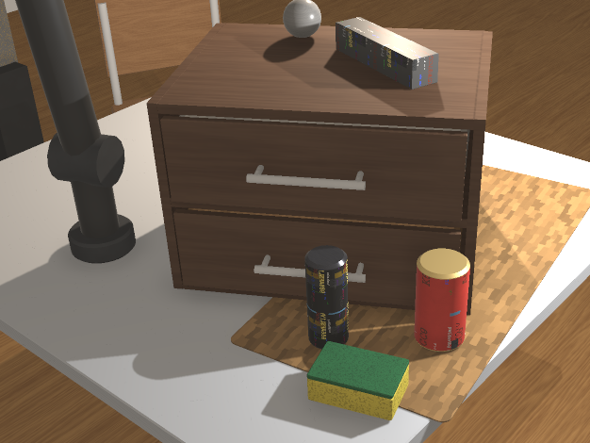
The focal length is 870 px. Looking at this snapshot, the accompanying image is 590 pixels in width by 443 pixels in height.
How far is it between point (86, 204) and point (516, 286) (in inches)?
25.24

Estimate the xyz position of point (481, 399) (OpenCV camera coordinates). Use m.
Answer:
(0.515, 0.492, 2.384)

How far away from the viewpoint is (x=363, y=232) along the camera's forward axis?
1132mm

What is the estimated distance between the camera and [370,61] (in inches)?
46.48

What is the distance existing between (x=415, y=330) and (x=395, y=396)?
0.468 feet

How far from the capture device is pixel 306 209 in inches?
44.58

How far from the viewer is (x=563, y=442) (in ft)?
7.32

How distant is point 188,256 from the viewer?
1214mm

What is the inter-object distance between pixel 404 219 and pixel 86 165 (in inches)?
18.35

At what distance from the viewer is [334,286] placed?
107.3 centimetres

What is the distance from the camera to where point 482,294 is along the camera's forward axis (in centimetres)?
121.7

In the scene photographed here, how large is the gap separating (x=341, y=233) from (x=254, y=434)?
28.9 cm

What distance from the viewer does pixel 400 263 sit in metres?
1.15

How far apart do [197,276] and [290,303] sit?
13.8 centimetres

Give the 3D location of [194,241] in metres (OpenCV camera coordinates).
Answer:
(-0.138, 0.028, 1.198)

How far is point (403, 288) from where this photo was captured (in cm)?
116.5

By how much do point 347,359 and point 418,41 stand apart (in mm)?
497

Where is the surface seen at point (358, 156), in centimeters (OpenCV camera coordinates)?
(7.9, -8.0, 107.6)

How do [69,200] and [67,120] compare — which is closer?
[67,120]
